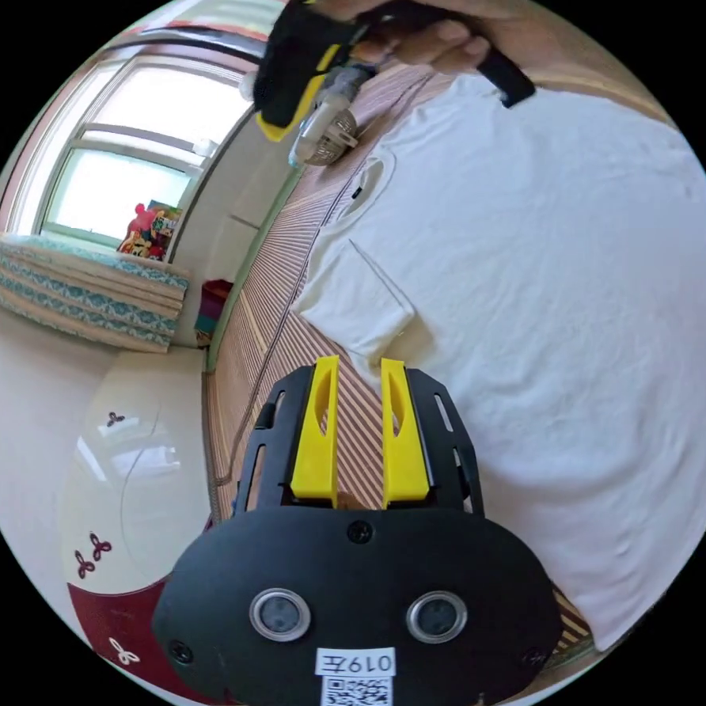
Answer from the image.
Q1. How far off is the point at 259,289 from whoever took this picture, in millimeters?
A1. 1059 mm, roughly.

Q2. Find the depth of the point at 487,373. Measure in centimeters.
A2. It's roughly 20.7 cm from the lens.

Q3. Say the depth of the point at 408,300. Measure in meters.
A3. I'd estimate 0.305 m.

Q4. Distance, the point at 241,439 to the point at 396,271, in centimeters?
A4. About 85.5 cm.

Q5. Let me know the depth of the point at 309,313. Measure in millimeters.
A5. Somewhere near 497 mm.

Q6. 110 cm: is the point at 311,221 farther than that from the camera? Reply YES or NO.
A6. NO.

